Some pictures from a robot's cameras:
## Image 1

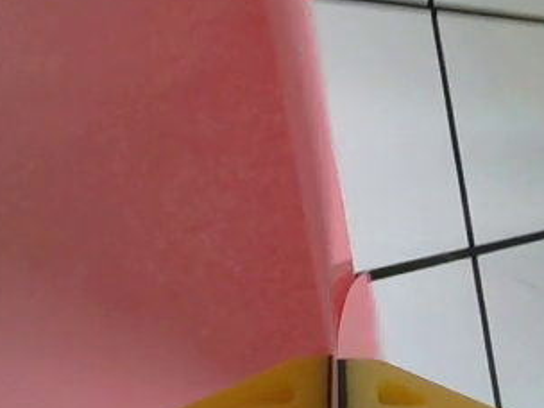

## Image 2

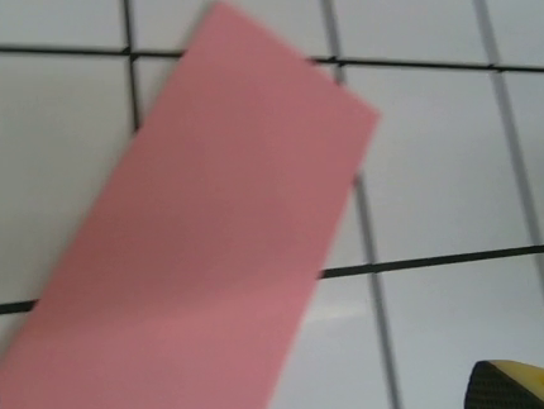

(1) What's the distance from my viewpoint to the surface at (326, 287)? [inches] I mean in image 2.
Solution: 8.6
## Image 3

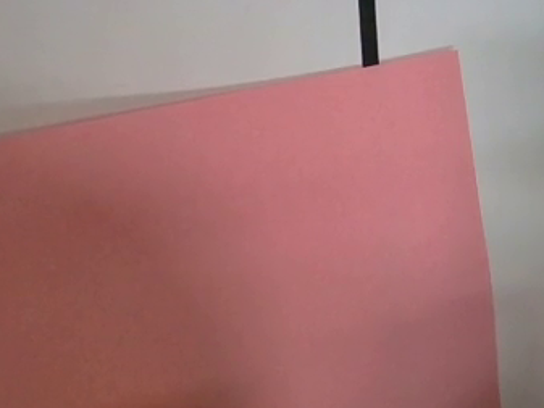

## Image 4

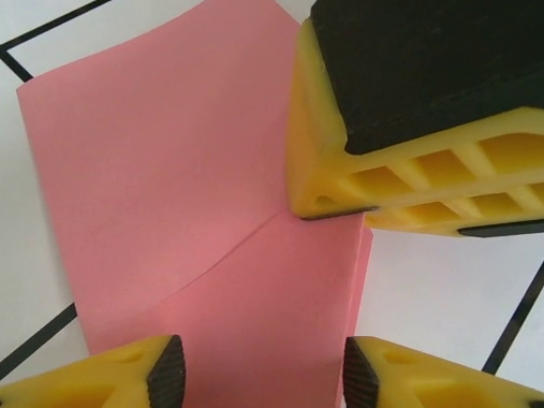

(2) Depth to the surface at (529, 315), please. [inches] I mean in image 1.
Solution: 11.6
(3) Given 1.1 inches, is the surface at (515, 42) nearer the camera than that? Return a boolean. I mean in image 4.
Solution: false
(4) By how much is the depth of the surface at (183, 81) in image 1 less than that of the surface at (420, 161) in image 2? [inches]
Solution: 3.4
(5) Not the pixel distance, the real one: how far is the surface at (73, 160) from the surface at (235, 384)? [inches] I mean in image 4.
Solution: 3.5
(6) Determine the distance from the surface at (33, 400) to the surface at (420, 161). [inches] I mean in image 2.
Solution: 7.8
